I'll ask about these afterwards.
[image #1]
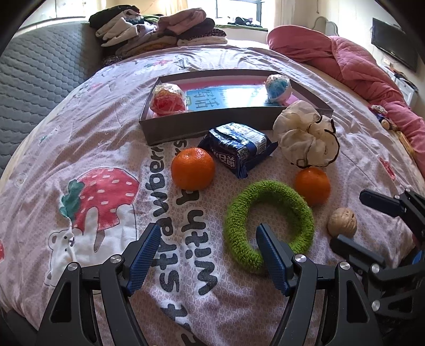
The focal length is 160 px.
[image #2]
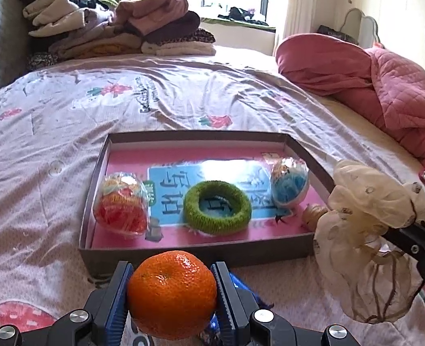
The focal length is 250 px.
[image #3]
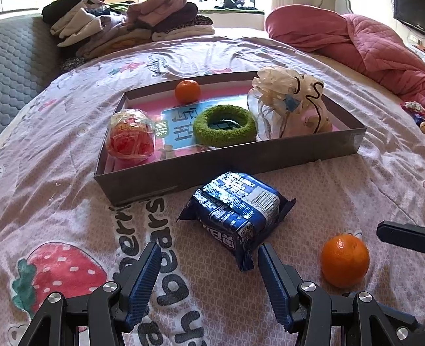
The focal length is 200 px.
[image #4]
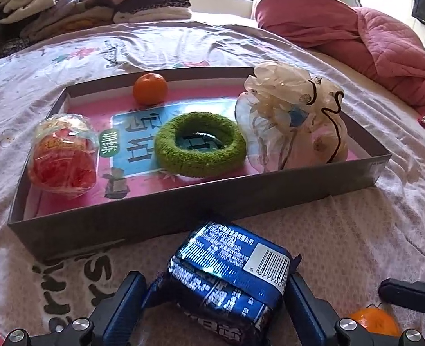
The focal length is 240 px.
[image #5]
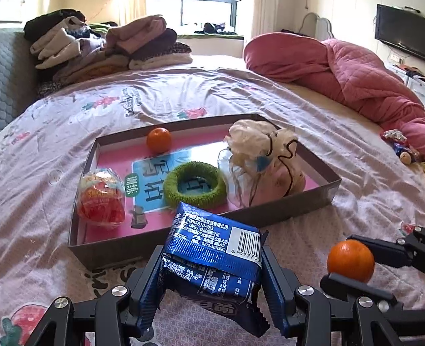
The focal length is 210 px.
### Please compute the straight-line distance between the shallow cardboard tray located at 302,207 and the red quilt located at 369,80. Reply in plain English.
Somewhere around 666 mm.

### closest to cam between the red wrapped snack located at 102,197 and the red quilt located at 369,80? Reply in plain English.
Should be the red wrapped snack.

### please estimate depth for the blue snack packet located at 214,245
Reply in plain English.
Somewhere near 101 mm.

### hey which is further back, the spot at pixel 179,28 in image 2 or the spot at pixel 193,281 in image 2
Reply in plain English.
The spot at pixel 179,28 in image 2 is farther.

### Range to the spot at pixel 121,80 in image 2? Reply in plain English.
Looks like 649 mm.

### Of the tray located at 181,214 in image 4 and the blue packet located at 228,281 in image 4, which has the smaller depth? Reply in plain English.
The blue packet is the nearer one.

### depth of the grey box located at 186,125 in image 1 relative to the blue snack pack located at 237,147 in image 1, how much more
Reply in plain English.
Around 52 mm deeper.

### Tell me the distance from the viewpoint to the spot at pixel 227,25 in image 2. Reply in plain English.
2580 mm or so.

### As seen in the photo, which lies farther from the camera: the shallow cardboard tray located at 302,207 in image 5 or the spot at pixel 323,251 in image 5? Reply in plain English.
The shallow cardboard tray located at 302,207 in image 5 is farther.

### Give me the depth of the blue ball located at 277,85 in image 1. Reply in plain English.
The camera is 222 mm from the blue ball located at 277,85 in image 1.

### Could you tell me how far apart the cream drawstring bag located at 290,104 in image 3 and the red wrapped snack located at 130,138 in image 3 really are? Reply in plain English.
Looks like 161 mm.

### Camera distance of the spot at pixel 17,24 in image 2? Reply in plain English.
Its depth is about 804 mm.

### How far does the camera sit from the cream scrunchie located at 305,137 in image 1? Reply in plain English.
About 144 mm from the camera.

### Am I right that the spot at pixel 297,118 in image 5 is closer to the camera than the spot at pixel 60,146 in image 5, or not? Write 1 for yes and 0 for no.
0

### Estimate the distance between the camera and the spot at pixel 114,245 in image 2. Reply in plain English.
Looks like 213 mm.

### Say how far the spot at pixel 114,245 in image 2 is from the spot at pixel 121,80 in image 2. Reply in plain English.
Close to 574 mm.

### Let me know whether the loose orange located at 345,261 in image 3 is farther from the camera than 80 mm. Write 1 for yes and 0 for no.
1

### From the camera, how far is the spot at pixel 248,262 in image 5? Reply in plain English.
Depth: 95 mm.

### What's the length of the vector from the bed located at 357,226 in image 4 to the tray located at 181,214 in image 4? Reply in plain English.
I get 128 mm.

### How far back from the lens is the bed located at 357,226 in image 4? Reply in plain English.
It's roughly 154 mm from the lens.

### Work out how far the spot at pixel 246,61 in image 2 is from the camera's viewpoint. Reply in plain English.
It's roughly 1134 mm from the lens.

